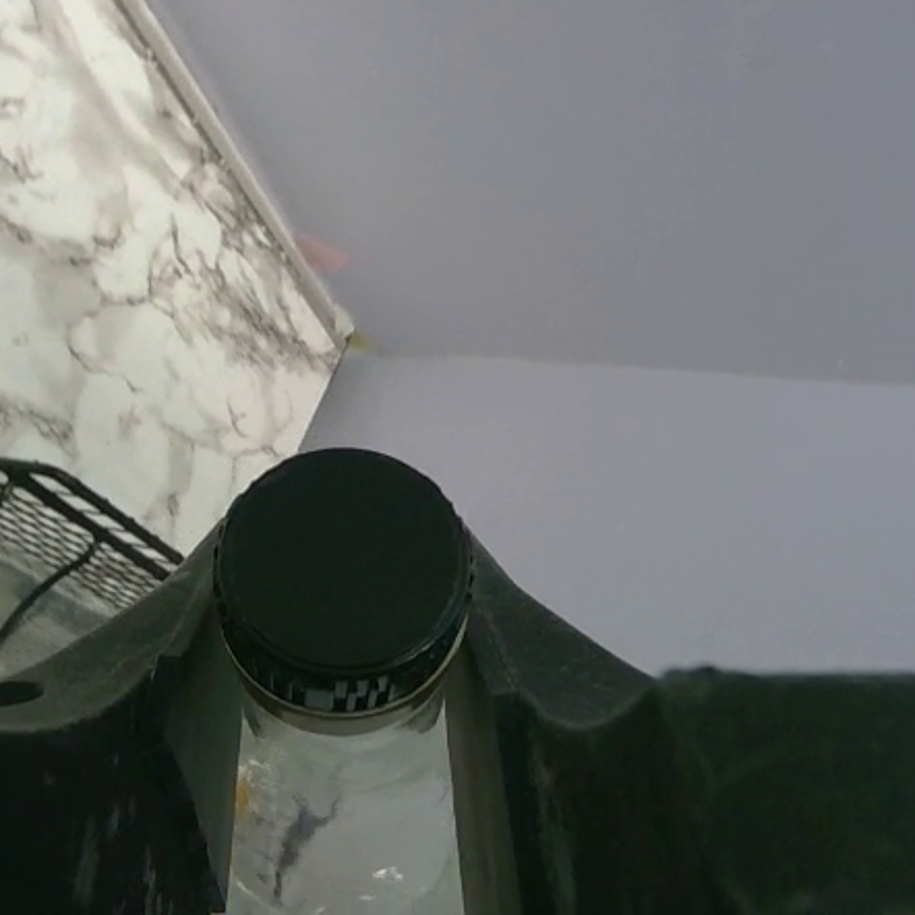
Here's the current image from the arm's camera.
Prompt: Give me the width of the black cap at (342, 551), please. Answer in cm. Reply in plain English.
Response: 3.2 centimetres or so.

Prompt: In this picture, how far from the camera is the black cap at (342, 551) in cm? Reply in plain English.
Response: Around 10.4 centimetres.

